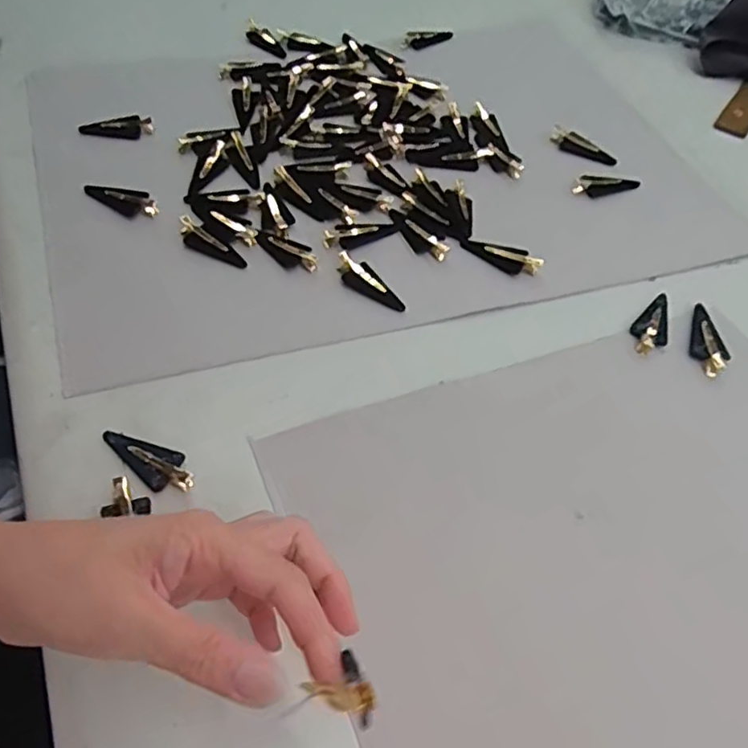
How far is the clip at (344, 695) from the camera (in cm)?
22.5
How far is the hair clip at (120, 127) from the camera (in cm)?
53.9
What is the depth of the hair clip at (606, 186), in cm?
54.4
